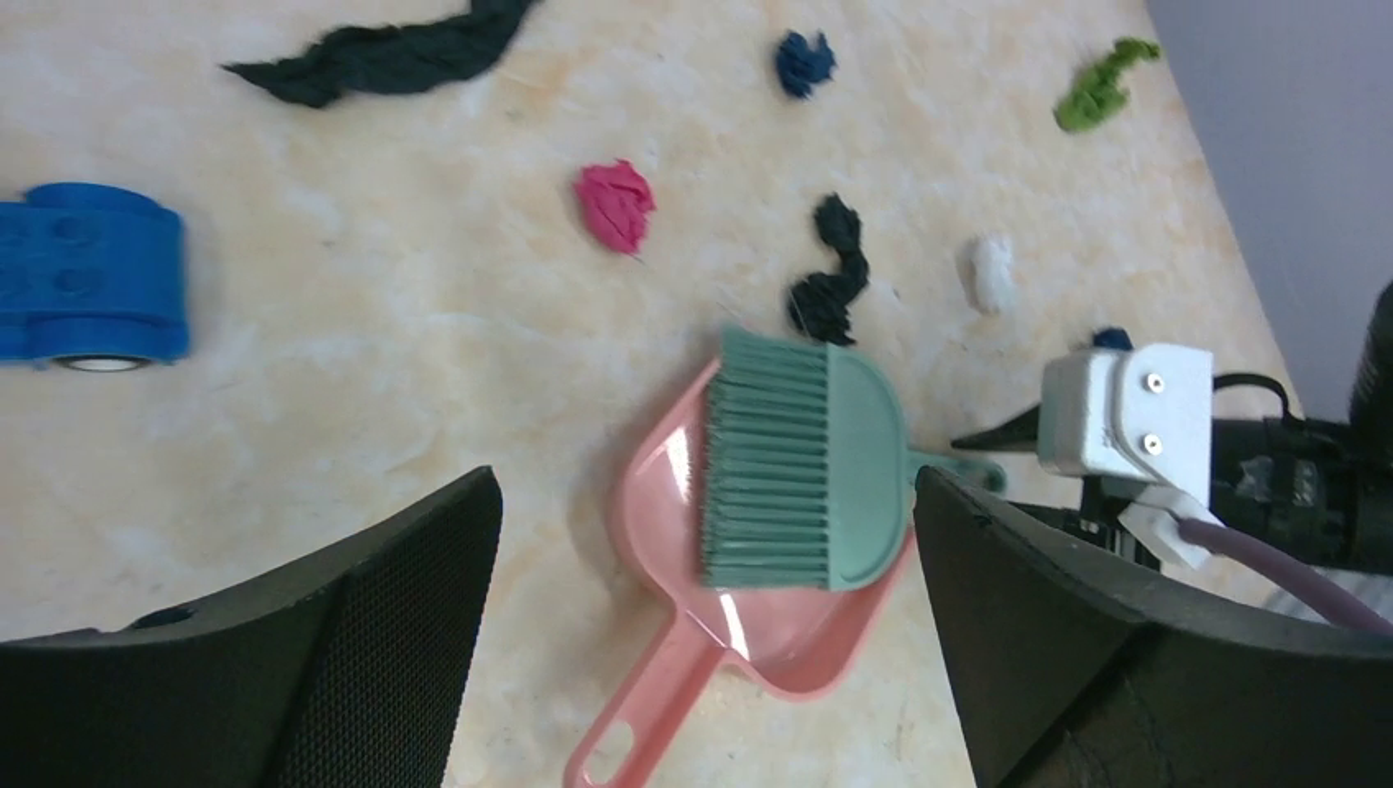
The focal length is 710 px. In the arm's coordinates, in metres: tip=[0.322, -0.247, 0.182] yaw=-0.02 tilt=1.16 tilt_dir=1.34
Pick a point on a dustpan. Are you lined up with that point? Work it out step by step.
Dustpan: at (772, 632)
Spot straight below the gripper: (534, 528)
Gap right in the image ≈ 0.115 m
Gap up in the image ≈ -0.046 m
Image right, in the arm's axes = (cos(yaw), sin(yaw)) = (cos(-0.02), sin(-0.02)) = (1.000, -0.020)
Image up, in the arm's axes = (-sin(yaw), cos(yaw)) = (0.020, 1.000)
Move = gap right × image right + gap up × image up = 0.115 × (1.000, -0.020) + (-0.046) × (0.020, 1.000) = (0.114, -0.048) m
Target = tip + move = (0.322, -0.247) + (0.114, -0.048) = (0.436, -0.295) m
Distance to move = √(0.114² + (-0.048)²) = 0.124 m
Lined up (within 0.02 m)? 0.124 ≥ 0.02, so no
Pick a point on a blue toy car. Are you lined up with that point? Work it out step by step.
Blue toy car: at (91, 296)
Spot straight below the gripper: (534, 528)
Gap right in the image ≈ -0.147 m
Gap up in the image ≈ 0.062 m
Image right, in the arm's axes = (cos(yaw), sin(yaw)) = (cos(-0.02), sin(-0.02)) = (1.000, -0.020)
Image up, in the arm's axes = (-sin(yaw), cos(yaw)) = (0.020, 1.000)
Move = gap right × image right + gap up × image up = -0.147 × (1.000, -0.020) + 0.062 × (0.020, 1.000) = (-0.146, 0.065) m
Target = tip + move = (0.322, -0.247) + (-0.146, 0.065) = (0.176, -0.182) m
Distance to move = √((-0.146)² + 0.065²) = 0.160 m
Lined up (within 0.02 m)? 0.160 ≥ 0.02, so no
